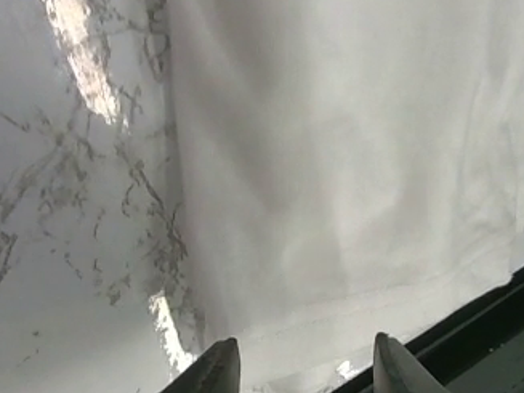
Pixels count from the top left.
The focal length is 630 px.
- How far forward until the jaws are level with the white cloth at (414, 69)?
1) 5.4 cm 2) 8.5 cm 3) 3.4 cm
- 1)
- how much to nudge the hand left or right for the white cloth
1) 2.7 cm to the left 2) 2.7 cm to the right
- 2)
